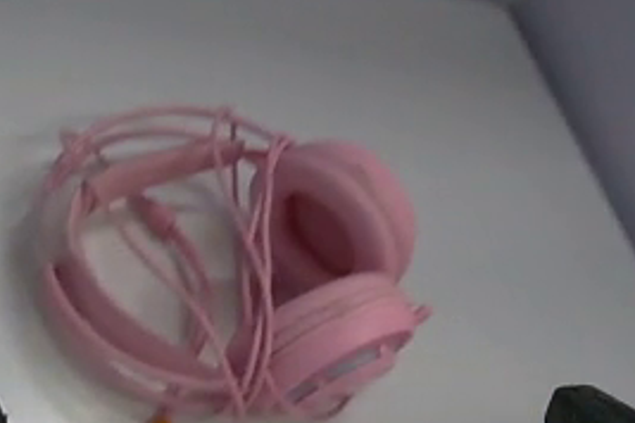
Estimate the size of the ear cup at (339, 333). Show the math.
Physical size ≈ 8.4 cm
Endpoints: (274, 388), (395, 288)
Apparent size = √((395 - 274)² + (388 - 288)²) = 157 px
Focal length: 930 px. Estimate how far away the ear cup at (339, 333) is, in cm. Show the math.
Depth = focal length · physical size / apparent size = 930 · 8.4 / 157 = 49.8 cm
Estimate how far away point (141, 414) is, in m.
0.493
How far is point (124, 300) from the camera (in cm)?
52.3
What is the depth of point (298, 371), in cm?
46.8
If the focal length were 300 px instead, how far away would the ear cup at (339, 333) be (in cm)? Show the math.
Depth = focal length · physical size / apparent size = 300 · 8.4 / 157 = 16.1 cm
